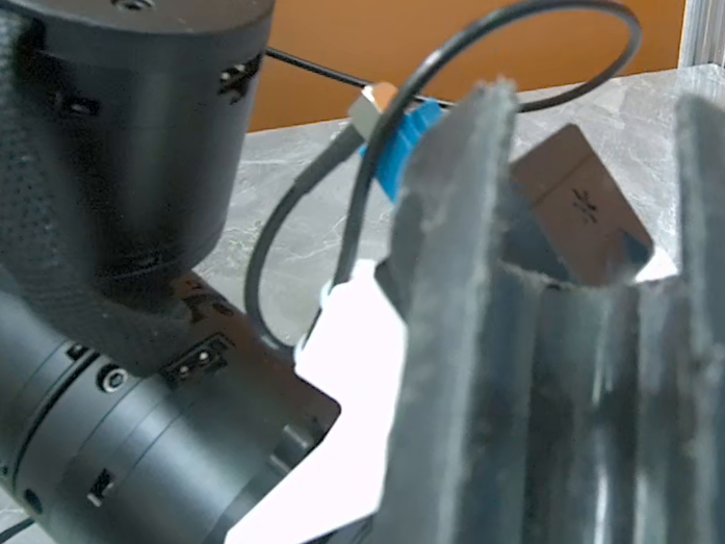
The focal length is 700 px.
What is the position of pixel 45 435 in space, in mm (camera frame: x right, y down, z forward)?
(-59, 28, 171)

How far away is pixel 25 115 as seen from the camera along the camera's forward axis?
0.438 ft

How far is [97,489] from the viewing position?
167 mm

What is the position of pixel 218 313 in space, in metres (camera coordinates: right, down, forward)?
(-0.031, 0.008, 0.186)

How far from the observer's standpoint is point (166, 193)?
15.2 centimetres

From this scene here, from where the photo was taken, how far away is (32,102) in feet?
0.43

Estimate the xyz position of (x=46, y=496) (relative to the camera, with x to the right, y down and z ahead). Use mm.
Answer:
(-58, 40, 172)

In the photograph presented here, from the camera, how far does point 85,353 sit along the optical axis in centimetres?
17.3

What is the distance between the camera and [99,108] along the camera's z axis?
0.446 ft

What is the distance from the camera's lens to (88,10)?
0.419ft

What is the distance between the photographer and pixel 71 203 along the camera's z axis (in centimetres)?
14.5

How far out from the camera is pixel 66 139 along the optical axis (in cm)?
13.8
